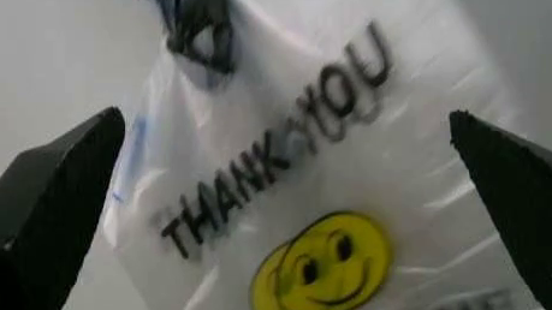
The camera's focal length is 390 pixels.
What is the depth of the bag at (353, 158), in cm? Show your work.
True size ≈ 33.5 cm
Endpoints: (138, 288), (496, 72)
Apparent size = √((496 - 138)² + (288 - 72)²) = 418 px
Distance from the camera = focal length × true size / apparent size = 390 × 33.5 / 418 = 31.3 cm
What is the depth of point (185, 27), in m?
0.333
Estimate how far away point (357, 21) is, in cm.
27.3
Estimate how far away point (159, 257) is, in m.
0.375
